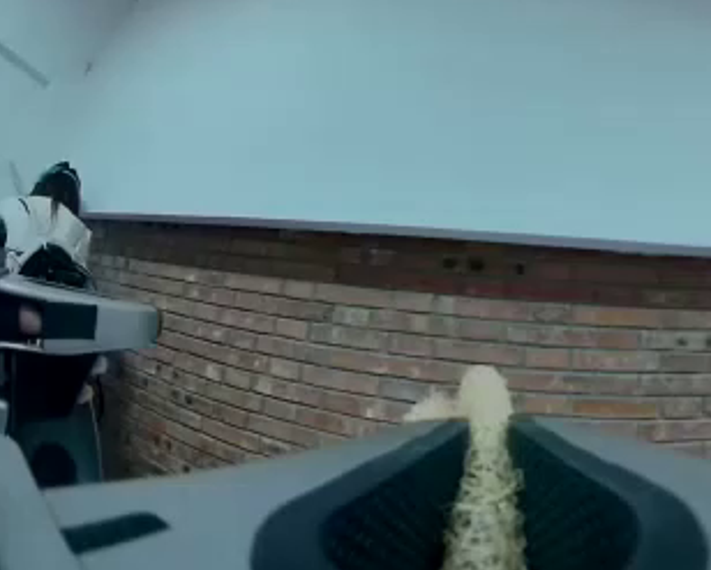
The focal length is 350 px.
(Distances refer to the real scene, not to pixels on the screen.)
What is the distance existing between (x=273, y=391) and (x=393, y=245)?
0.549 m

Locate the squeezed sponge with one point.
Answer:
(474, 534)

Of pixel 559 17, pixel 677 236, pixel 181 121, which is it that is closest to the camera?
pixel 677 236

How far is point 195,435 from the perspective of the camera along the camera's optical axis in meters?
1.170

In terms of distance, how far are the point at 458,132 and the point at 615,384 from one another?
0.772 m

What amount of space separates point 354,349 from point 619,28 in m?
1.266

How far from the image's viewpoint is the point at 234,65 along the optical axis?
4.062ft

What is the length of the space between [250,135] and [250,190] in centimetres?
20.4

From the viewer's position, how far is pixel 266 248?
1176mm

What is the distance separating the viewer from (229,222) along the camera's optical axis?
1112 mm

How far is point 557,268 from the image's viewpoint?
0.793m

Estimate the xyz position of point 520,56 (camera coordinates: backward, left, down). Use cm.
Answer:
(-79.4, -42.9, -66.4)

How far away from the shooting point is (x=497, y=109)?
79.6 cm

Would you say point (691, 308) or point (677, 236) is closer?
point (677, 236)

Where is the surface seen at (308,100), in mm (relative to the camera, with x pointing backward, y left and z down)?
(-1048, 176, -563)

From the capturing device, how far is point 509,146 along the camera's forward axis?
76.6 cm

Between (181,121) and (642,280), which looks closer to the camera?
(642,280)

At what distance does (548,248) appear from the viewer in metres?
0.811
